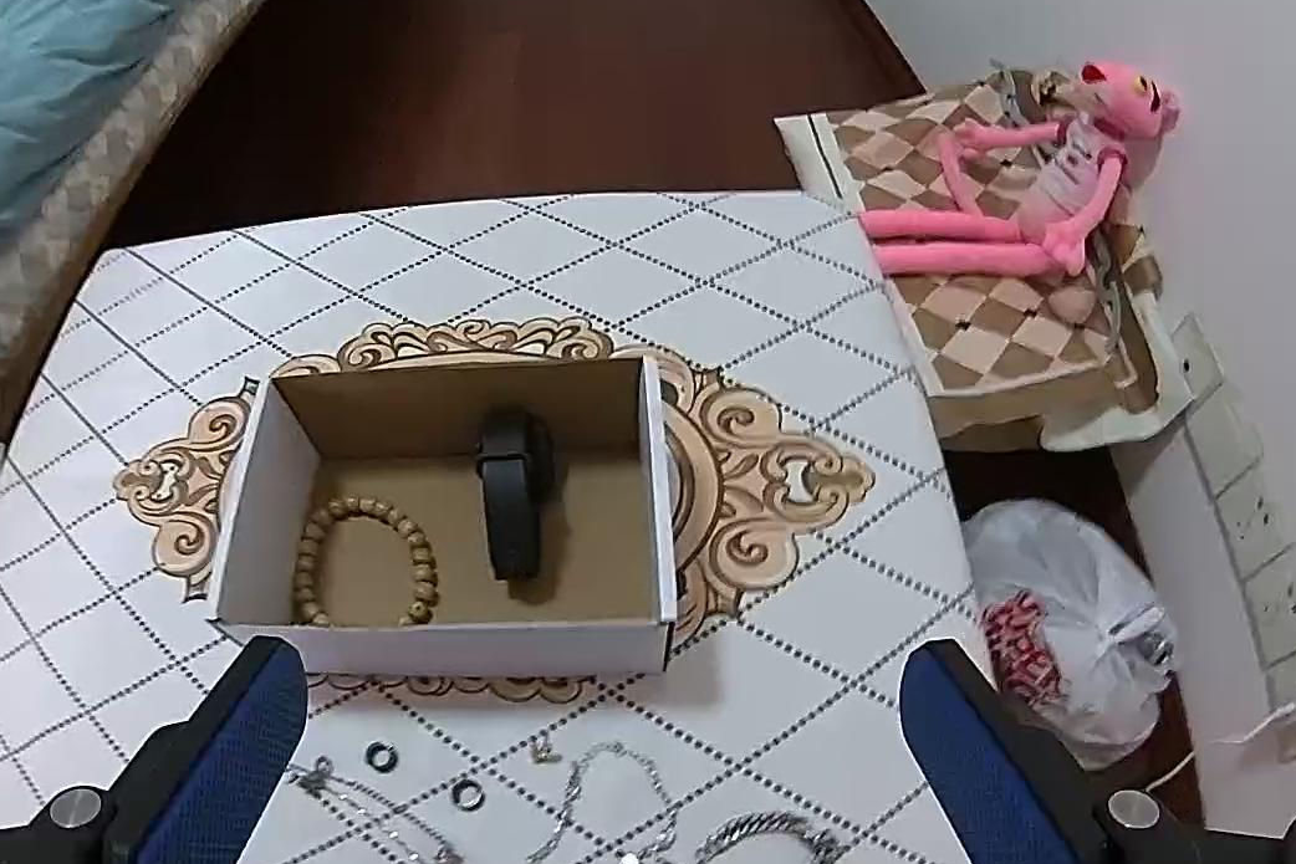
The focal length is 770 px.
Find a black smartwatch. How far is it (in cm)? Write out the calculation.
Pixel: (514, 459)
Opposite edges: (509, 407), (530, 578)
Span in the image = √((530 − 509)² + (578 − 407)²) = 172 px
Real span ≈ 7.7 cm
Depth = focal length × real span ÷ span in the image = 770 × 7.7 ÷ 172 = 34.5 cm
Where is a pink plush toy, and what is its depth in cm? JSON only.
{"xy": [1121, 106], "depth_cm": 59.0}
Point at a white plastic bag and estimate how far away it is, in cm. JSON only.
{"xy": [1107, 633], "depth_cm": 57.3}
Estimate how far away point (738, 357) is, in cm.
42.0
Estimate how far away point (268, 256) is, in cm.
48.6
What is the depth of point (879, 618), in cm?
33.3
